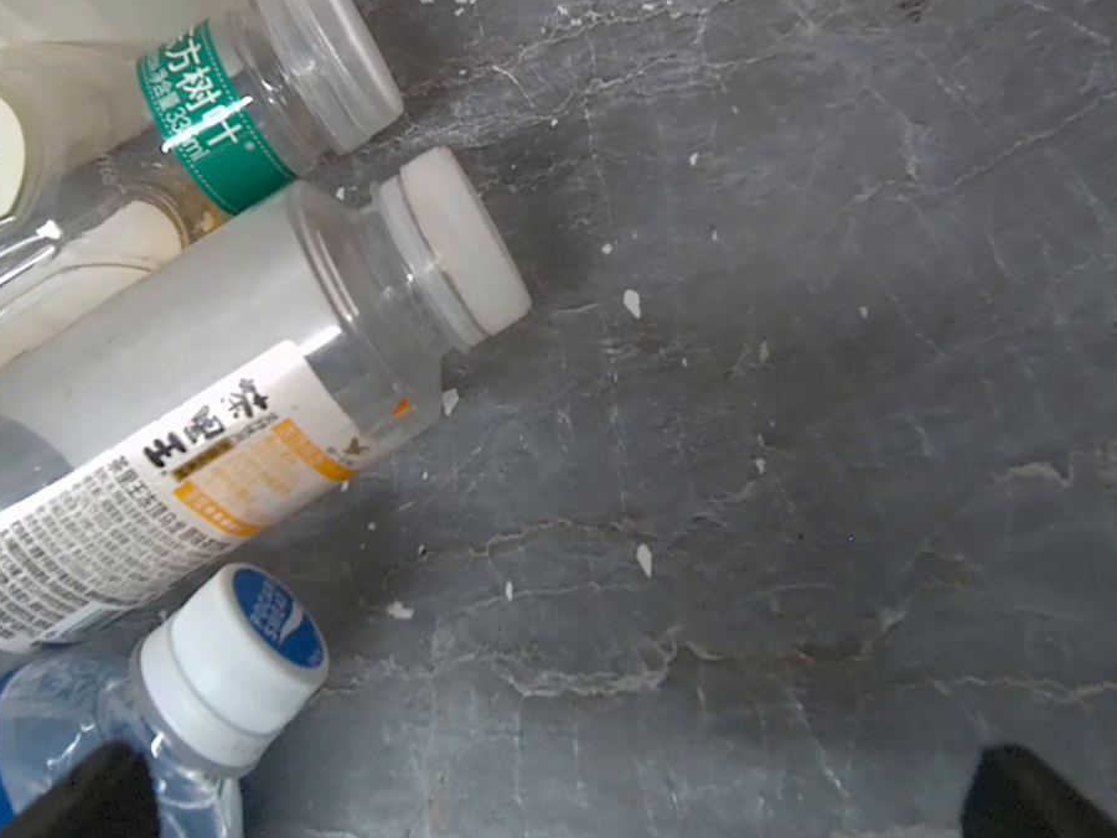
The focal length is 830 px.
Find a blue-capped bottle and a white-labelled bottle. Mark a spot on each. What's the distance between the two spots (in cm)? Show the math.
Blue-capped bottle: at (216, 678), depth ≈ 15.4 cm
White-labelled bottle: at (258, 373), depth ≈ 15.7 cm
Offset in the image plane ≈ 5.3 cm
Depth offset = 15.7 − 15.4 = 0.3 cm
Straight-line distance = √(offset in the image plane² + depth offset²) = √(5.3² + 0.3²) = 5.3 cm
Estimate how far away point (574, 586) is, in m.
0.19
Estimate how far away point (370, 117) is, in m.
0.20
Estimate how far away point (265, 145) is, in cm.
19.1
